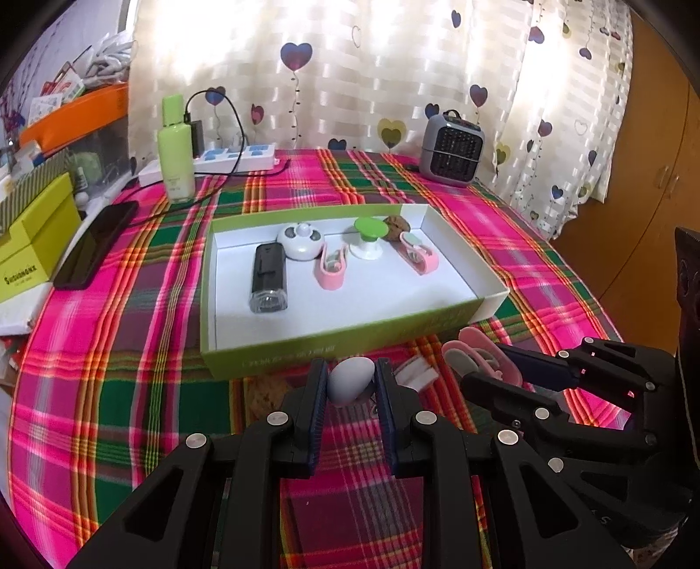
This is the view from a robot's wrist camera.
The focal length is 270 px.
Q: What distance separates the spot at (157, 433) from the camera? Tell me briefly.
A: The spot at (157, 433) has a depth from the camera of 12.4 centimeters.
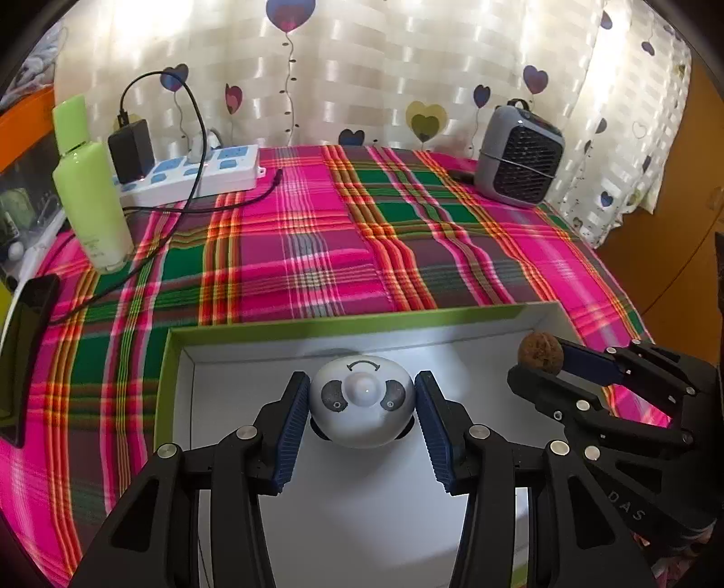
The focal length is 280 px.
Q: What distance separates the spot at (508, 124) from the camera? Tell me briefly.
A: The spot at (508, 124) has a depth from the camera of 23.4 centimeters.
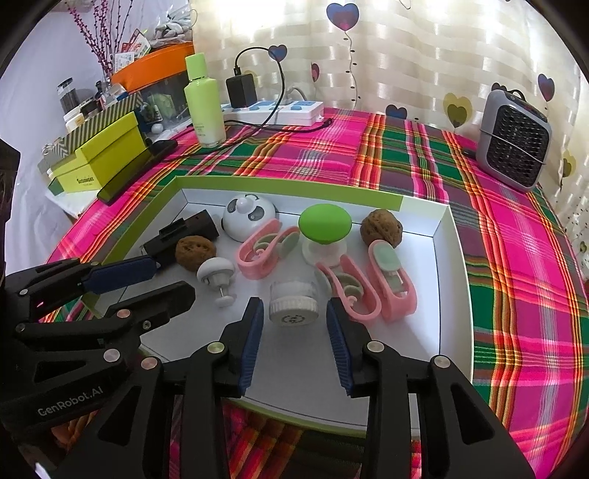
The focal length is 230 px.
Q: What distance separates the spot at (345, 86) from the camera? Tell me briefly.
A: The spot at (345, 86) has a depth from the camera of 36.7 centimeters.
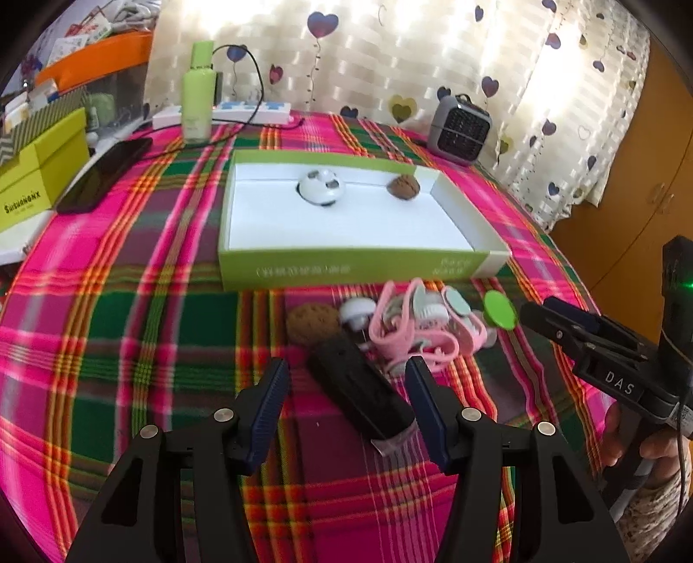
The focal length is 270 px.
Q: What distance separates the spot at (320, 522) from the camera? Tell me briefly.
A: The spot at (320, 522) has a depth from the camera of 9.2 centimeters.
